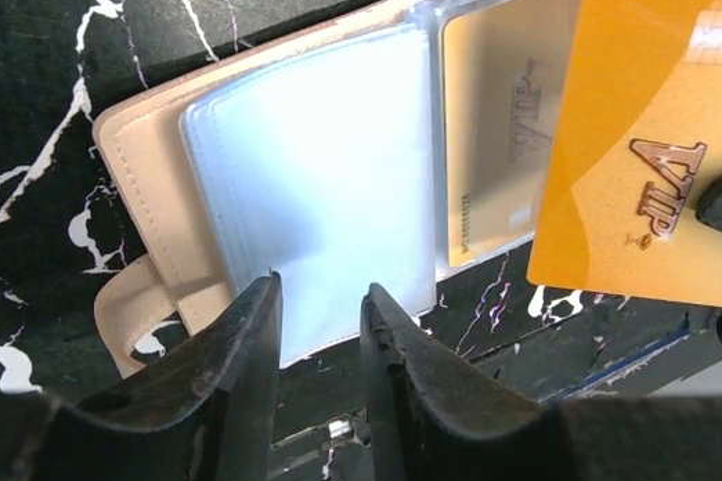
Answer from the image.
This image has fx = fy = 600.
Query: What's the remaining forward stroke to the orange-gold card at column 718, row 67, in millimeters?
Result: Approximately 16 millimeters.
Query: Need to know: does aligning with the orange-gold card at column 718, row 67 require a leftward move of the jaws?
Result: no
